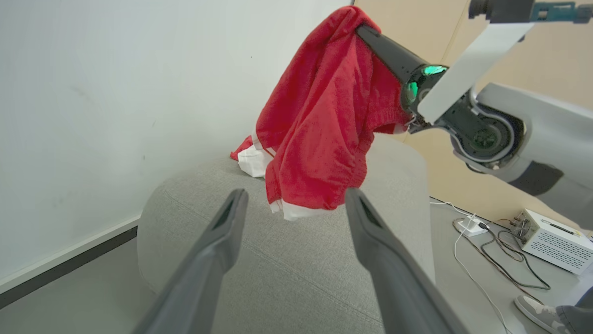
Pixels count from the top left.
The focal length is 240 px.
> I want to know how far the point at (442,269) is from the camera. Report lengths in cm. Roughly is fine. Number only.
97
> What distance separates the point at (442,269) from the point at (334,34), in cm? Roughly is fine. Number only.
107
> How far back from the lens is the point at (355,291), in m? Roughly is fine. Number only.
0.34
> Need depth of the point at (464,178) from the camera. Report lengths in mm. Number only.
1523
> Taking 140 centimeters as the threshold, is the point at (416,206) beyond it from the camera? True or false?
False.
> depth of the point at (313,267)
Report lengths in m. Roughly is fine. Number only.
0.35
